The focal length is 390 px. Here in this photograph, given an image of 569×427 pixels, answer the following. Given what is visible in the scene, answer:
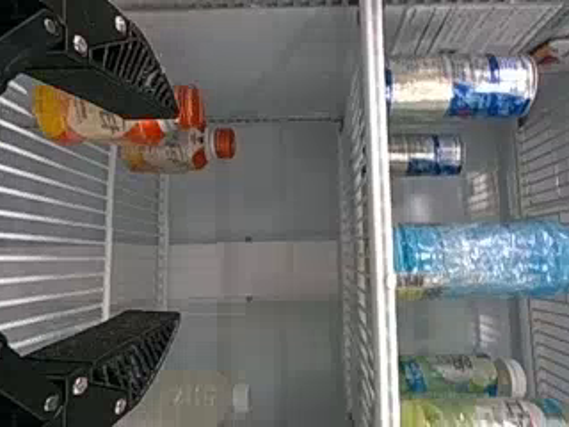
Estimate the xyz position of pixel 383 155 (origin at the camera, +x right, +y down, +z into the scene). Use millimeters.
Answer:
(68, -40, 263)

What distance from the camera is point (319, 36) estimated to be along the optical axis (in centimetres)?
37.5

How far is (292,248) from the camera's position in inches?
23.56

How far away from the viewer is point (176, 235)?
62.8 centimetres

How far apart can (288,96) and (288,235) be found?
21.1 centimetres

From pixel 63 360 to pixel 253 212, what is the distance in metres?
0.507

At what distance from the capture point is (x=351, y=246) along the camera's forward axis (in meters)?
0.554

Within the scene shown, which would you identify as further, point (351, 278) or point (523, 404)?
point (351, 278)

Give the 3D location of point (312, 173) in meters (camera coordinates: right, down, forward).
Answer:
(0.045, -0.064, 0.612)

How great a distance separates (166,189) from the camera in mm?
626

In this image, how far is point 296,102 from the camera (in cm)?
54.3

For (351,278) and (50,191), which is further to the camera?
(351,278)

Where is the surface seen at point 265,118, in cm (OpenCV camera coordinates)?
(-2.8, -14.7, 60.0)

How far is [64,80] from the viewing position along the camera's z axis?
135 millimetres

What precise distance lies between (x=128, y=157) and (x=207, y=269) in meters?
0.220

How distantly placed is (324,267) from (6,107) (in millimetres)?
424

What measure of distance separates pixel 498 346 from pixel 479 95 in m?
0.443

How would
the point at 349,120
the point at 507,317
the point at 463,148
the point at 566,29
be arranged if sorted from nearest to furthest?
the point at 566,29
the point at 463,148
the point at 349,120
the point at 507,317

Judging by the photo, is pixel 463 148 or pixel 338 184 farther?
pixel 338 184

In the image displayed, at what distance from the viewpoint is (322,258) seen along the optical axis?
1.942 ft

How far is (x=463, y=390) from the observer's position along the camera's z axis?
1.308ft

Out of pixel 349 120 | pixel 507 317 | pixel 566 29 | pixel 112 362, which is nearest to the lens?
pixel 112 362

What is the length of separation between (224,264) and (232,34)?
0.345 meters
